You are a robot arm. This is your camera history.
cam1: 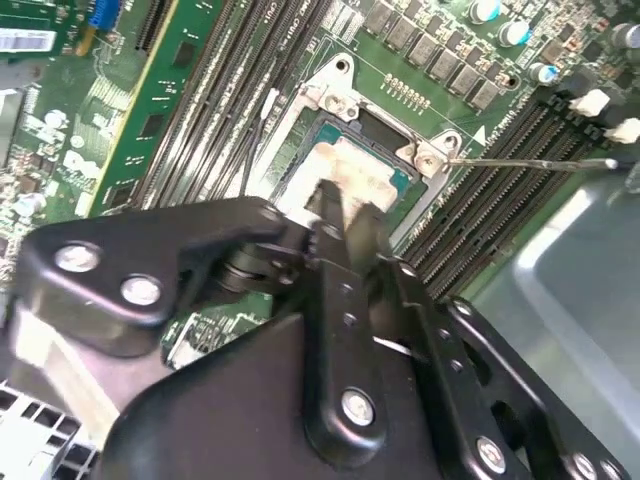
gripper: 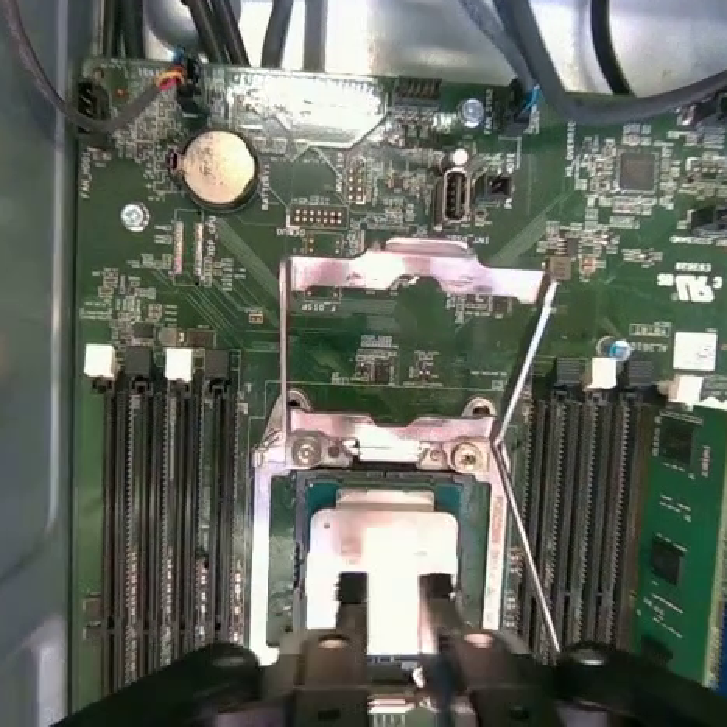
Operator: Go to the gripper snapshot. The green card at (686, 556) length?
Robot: 6.8 centimeters or so.
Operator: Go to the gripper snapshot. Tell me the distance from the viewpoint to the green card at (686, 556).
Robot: That's 16.6 centimeters.
